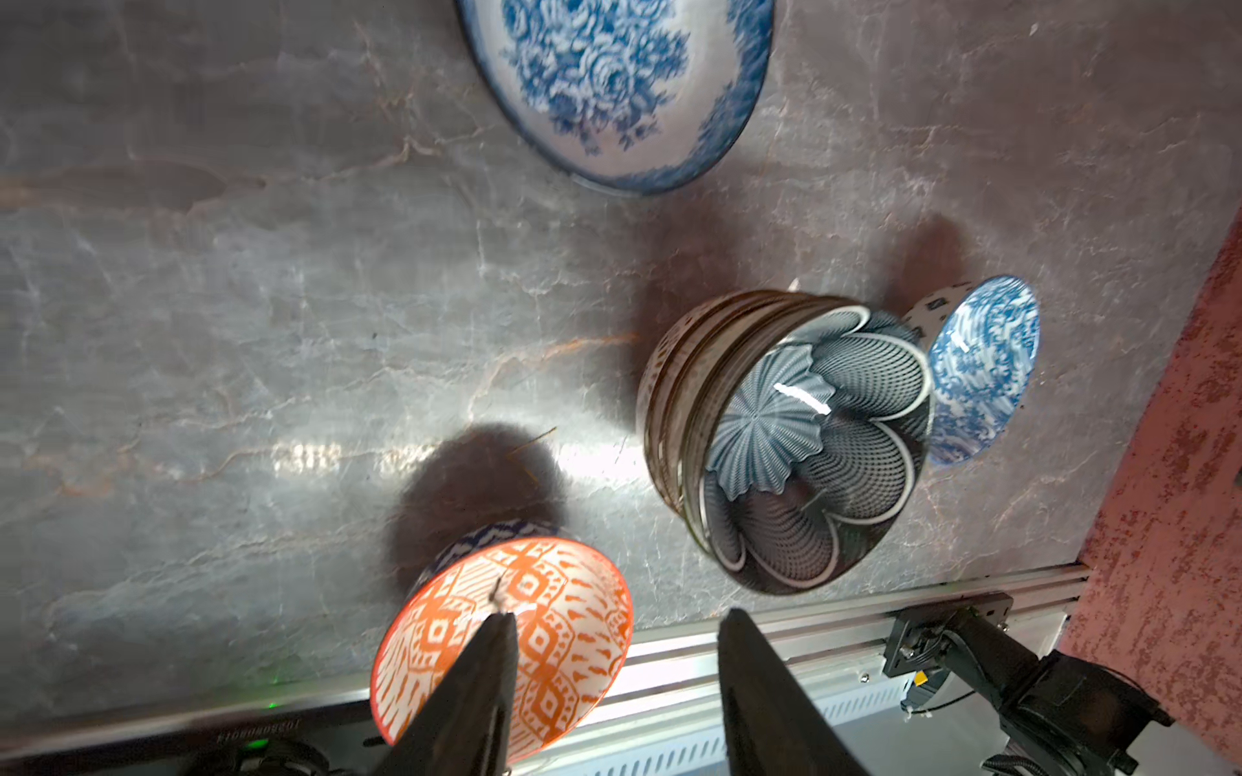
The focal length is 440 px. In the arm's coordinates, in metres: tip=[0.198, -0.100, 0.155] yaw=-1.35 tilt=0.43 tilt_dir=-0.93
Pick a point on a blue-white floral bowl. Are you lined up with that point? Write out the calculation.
Blue-white floral bowl: at (977, 321)
Going straight down, the gripper lands at: (505, 407)
Gap right in the image ≈ 0.329 m
Gap up in the image ≈ 0.026 m
Image right, in the arm's axes = (cos(yaw), sin(yaw)) = (cos(-1.35), sin(-1.35)) = (0.219, -0.976)
Image up, in the arm's axes = (-sin(yaw), cos(yaw)) = (0.976, 0.219)
Move = gap right * image right + gap up * image up = 0.329 * (0.219, -0.976) + 0.026 * (0.976, 0.219) = (0.097, -0.315) m
Target = tip + move = (0.198, -0.100) + (0.097, -0.315) = (0.295, -0.415) m
Length of the move = sqrt(0.097^2 + (-0.315)^2) = 0.330 m
Lined up (within 0.02 m)? 0.330 >= 0.02, so no
